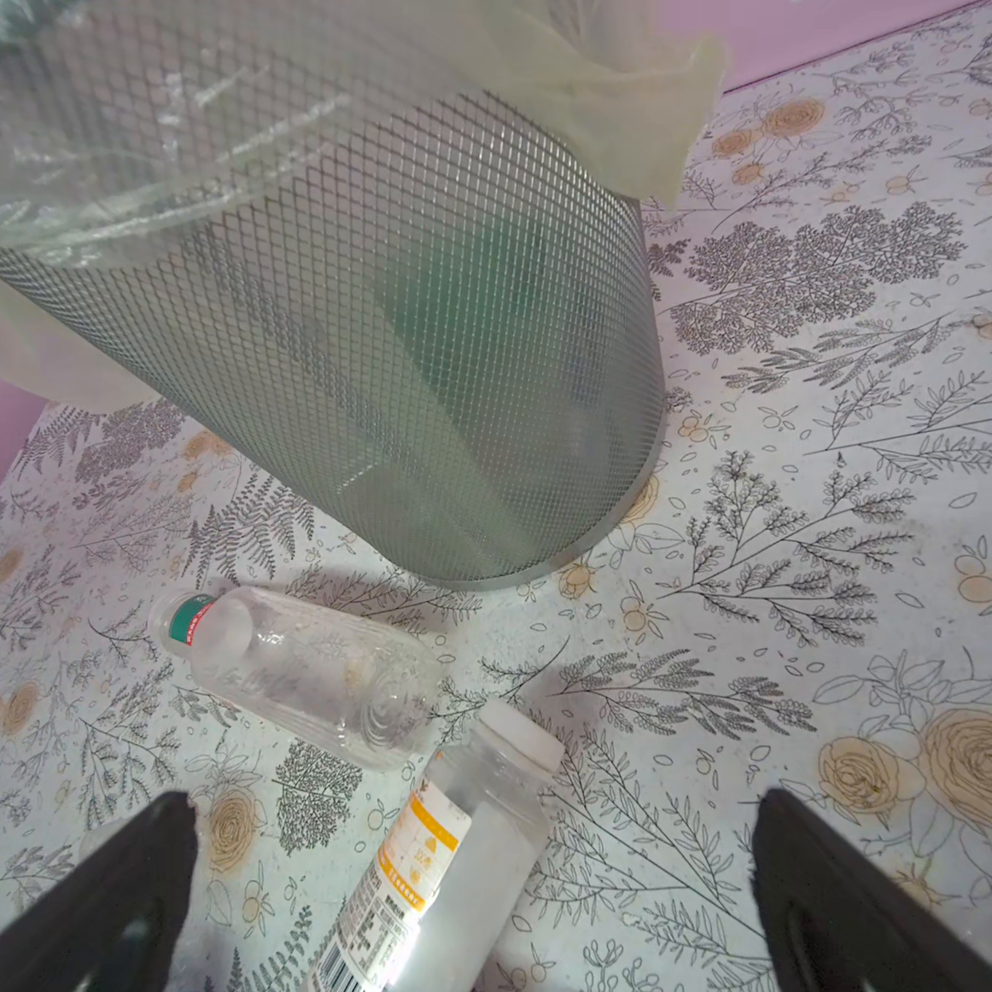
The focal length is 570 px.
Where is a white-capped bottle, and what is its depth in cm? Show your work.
Pixel: (435, 894)
Edges: (377, 854), (504, 924)
Span in pixels = √((504 − 377)² + (924 − 854)²) = 145 px
Real span ≈ 5.7 cm
Depth = focal length × real span ÷ span in pixels = 570 × 5.7 ÷ 145 = 22.4 cm
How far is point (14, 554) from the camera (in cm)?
59.2
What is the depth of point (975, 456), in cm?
26.3
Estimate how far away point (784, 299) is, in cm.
34.7
